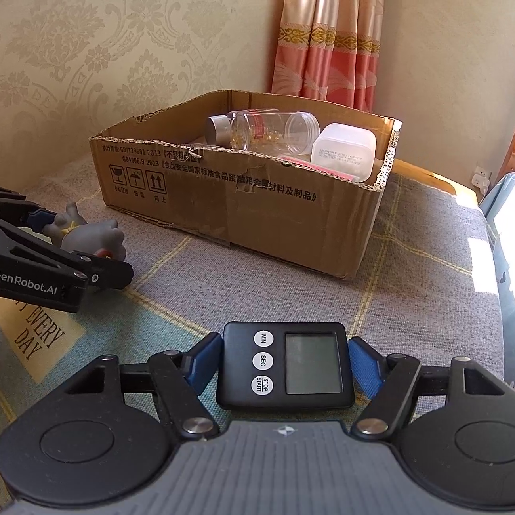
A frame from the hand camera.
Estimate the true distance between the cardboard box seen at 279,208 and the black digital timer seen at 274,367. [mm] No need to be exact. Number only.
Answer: 102
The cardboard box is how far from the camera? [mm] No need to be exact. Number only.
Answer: 187
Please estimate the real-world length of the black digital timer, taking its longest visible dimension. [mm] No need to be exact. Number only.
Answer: 59
